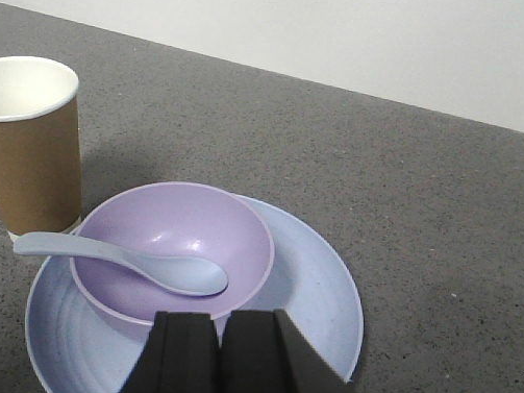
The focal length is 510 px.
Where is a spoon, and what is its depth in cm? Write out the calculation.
Pixel: (191, 275)
Opposite edges: (13, 244), (227, 282)
Apparent size = sqrt((227 - 13)^2 + (282 - 244)^2) = 217 px
Actual size: about 15.3 cm
Depth = focal length * actual size / apparent size = 510 * 15.3 / 217 = 36.0 cm
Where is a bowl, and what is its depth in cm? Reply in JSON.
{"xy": [172, 217], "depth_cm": 40.5}
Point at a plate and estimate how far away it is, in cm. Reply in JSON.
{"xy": [81, 358], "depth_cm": 33.3}
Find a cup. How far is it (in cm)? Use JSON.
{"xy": [13, 103], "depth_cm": 40.2}
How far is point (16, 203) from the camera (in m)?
0.387
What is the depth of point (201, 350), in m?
0.096
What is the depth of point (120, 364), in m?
0.332
